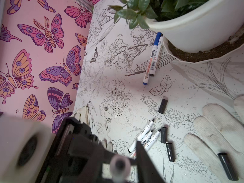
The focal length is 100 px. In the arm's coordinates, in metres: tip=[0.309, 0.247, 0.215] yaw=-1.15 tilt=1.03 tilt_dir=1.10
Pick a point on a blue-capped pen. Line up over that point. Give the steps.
Blue-capped pen: at (152, 60)
Where the gripper would land: (117, 148)
Error right in the image ≈ -0.045 m, after correcting for the viewing angle (in raw pixels, the point is right of the landing spot)
Error up in the image ≈ 0.174 m
Image right, in the arm's axes = (cos(yaw), sin(yaw)) = (cos(-1.15), sin(-1.15)) = (0.408, -0.913)
Image up, in the arm's axes = (-sin(yaw), cos(yaw)) = (0.913, 0.408)
Move = error right × image right + error up × image up = -0.045 × (0.408, -0.913) + 0.174 × (0.913, 0.408) = (0.141, 0.112) m
Goal = tip + move = (0.309, 0.247) + (0.141, 0.112) = (0.450, 0.359) m
Length of the move = √(0.141² + 0.112²) = 0.180 m
Lined up to begin with (within 0.02 m)? 0.180 ≥ 0.02, so no
